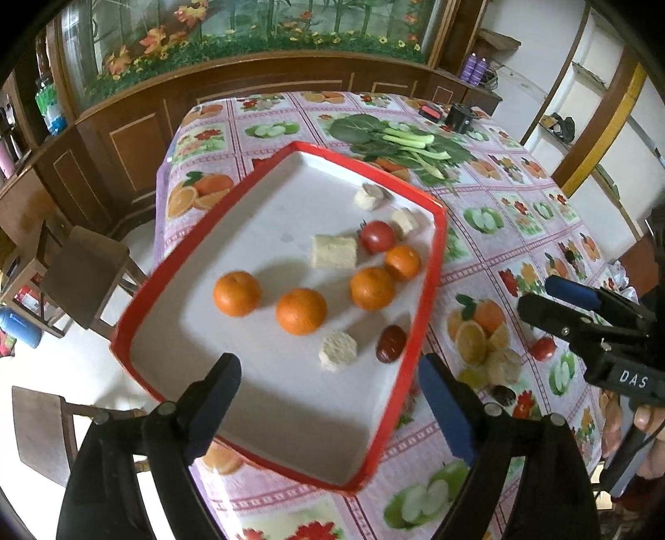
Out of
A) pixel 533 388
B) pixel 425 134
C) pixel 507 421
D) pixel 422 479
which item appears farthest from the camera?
pixel 425 134

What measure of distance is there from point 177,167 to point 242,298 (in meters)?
0.248

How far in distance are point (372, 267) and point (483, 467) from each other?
6.54 inches

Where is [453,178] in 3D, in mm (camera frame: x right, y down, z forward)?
(195, -169, 341)

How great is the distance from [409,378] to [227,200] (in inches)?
8.46

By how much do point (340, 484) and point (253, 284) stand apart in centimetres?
15.3

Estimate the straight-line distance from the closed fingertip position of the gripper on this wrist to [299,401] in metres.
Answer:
0.064

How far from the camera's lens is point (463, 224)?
11.53 inches

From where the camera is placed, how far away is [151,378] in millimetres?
143

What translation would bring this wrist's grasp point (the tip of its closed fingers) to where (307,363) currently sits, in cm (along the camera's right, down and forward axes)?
(-1.5, 2.2, 5.2)

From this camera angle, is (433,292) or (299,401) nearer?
(299,401)

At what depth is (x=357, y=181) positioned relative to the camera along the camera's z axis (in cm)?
28.6

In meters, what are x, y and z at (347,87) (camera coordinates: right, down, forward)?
(0.093, -0.979, 0.980)

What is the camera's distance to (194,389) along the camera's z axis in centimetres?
8.0

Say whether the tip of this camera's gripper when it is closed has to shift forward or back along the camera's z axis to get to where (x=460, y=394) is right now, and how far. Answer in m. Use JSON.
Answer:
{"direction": "back", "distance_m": 0.053}

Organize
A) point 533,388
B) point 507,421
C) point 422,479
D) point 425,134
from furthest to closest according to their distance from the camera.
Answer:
point 425,134, point 533,388, point 422,479, point 507,421

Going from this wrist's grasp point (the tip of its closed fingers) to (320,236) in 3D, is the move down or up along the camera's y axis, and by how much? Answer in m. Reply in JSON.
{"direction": "up", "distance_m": 0.075}

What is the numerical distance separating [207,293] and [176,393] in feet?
0.279

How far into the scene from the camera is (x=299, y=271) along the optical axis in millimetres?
219

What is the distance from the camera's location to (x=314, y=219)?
0.250 metres

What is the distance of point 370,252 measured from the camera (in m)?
0.240

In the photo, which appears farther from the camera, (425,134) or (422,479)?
(425,134)

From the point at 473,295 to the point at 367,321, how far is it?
0.132 m

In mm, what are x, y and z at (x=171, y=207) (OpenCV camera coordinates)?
(-179, -89, 241)

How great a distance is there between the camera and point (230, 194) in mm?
216

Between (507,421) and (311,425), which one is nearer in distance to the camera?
(507,421)

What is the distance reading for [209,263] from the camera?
20.5 cm
